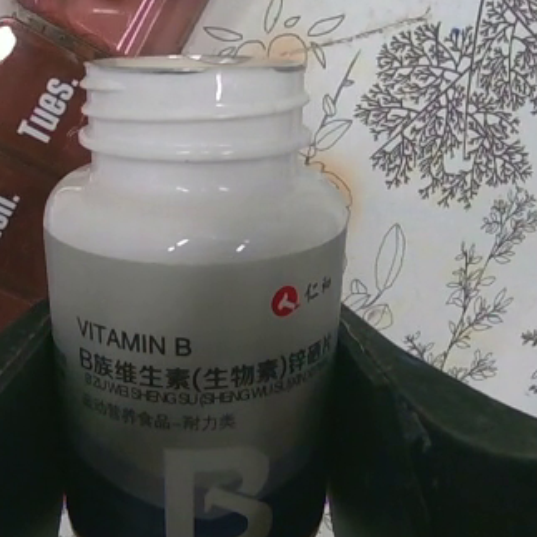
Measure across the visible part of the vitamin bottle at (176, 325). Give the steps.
Actual span ≈ 4.5 cm
Endpoints: (54, 325), (336, 325)
Span in the image = 336 - 54 = 282 px
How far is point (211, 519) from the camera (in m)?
0.10
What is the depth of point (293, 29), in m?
0.17
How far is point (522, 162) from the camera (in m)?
0.19
